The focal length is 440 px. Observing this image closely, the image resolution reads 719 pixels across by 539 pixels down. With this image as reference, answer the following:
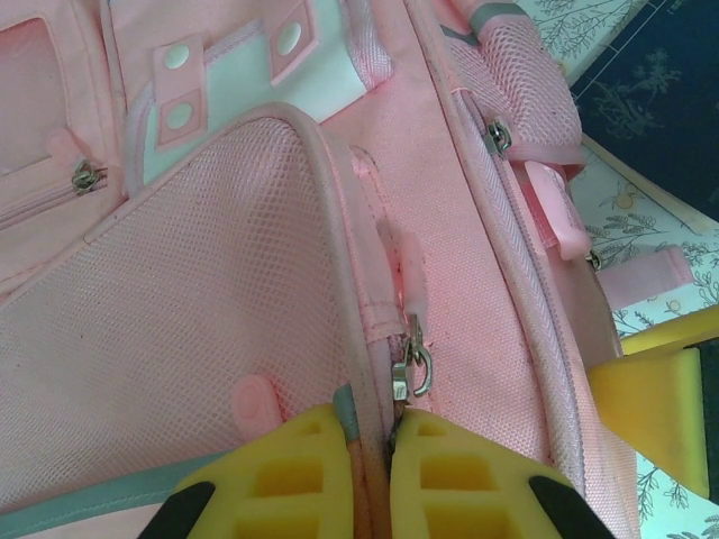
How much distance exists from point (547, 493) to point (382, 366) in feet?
0.13

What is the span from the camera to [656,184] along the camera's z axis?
0.938 feet

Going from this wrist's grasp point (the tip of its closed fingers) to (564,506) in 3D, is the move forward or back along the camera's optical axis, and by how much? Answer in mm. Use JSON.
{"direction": "back", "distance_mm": 37}

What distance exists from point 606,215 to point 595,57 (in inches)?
4.75

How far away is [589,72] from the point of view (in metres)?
0.31

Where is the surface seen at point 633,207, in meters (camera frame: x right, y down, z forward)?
(0.185, -0.043, 0.298)

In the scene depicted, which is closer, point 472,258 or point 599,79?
point 472,258

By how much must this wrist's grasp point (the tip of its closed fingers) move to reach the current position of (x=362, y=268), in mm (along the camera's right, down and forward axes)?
(-2, -35, 6)

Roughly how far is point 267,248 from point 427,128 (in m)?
0.06

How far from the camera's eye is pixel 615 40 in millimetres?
314

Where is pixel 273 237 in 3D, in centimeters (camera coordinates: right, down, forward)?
(-2.4, -0.9, 11.7)

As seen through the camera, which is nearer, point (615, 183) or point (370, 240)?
point (370, 240)

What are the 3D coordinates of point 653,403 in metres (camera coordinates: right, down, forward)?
(0.074, 0.034, 0.111)

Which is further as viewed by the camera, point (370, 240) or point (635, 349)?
point (635, 349)

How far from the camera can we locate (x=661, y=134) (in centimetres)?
29.5

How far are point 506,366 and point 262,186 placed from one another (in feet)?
0.27

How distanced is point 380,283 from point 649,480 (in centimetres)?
26.8

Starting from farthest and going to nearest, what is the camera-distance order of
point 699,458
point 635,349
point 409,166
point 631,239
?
point 631,239 > point 635,349 > point 409,166 > point 699,458

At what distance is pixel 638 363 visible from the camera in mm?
115

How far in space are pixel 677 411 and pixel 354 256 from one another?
0.282 feet

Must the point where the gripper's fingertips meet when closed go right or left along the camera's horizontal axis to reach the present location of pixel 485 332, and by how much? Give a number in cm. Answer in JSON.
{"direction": "right", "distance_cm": 3.1}

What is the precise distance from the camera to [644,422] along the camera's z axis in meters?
0.11

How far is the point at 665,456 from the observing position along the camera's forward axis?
0.351 feet

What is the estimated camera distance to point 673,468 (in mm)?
105

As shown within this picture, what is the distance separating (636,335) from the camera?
0.18 meters

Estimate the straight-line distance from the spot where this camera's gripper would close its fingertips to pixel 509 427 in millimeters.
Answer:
42

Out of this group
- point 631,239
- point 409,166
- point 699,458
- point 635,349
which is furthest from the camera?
point 631,239
